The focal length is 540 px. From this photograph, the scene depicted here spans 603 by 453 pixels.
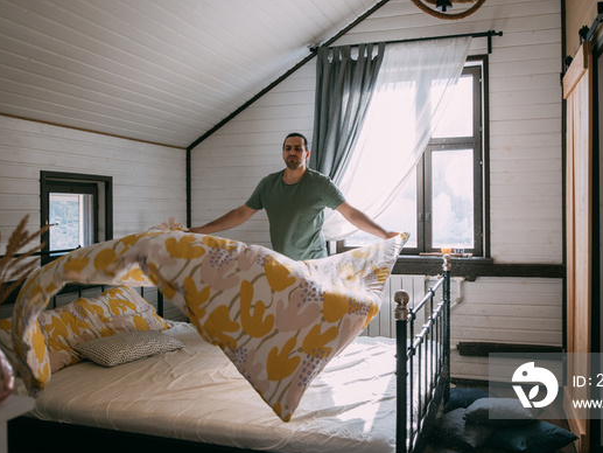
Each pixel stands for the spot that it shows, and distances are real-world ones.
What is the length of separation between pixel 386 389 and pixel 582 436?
1.26 meters

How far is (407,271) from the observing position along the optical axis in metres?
4.22

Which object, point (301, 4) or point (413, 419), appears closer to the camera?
point (413, 419)

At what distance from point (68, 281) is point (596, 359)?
8.74 ft

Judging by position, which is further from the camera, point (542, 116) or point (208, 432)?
point (542, 116)

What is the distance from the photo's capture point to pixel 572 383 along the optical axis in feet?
11.5

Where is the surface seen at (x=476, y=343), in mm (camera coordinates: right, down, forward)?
(1331, 891, 4099)

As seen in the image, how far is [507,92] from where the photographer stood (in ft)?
13.1

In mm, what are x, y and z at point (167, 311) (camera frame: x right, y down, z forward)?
(-1076, 677, 4330)

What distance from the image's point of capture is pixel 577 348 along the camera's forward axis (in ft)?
10.7

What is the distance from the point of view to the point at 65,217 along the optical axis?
144 inches

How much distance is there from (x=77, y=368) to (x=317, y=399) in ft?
4.26

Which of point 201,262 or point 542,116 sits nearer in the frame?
point 201,262

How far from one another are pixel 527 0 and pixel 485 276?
81.5 inches

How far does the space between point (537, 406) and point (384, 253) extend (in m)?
1.85

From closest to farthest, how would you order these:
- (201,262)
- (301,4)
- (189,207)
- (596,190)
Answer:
(201,262), (596,190), (301,4), (189,207)

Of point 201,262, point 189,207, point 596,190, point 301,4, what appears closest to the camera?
point 201,262

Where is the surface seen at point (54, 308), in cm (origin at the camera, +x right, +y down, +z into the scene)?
(-145, 48, 316)

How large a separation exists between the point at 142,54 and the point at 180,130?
1201 millimetres

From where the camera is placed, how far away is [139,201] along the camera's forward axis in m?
4.16

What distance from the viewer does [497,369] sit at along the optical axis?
4068mm

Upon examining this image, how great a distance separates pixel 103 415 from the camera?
2296 millimetres

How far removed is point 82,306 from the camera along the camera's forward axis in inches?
121
